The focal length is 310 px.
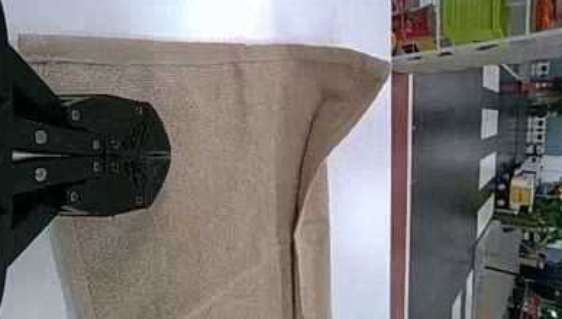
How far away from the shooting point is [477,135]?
17.931 ft

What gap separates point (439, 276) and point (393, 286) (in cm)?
163.3

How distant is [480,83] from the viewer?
545.2 centimetres

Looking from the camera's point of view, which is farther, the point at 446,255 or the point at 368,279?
the point at 446,255

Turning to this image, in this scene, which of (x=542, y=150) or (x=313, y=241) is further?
(x=542, y=150)

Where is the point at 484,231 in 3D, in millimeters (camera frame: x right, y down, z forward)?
(4198, 1482, 6520)

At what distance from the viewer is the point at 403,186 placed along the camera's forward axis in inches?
114.52

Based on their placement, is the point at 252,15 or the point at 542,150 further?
the point at 542,150

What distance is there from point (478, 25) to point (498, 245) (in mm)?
8271

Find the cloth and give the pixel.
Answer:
(207,171)

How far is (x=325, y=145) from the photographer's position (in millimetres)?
364

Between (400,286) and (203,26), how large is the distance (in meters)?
3.230

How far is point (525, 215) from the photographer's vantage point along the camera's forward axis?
7.278m

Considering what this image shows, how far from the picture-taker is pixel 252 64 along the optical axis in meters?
0.300

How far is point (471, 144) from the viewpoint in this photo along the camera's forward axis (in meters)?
5.101

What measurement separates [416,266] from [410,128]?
1.495m

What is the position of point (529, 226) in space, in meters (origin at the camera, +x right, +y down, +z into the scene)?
(5.650, 1.534, 7.193)

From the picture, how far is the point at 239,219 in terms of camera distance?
303 millimetres
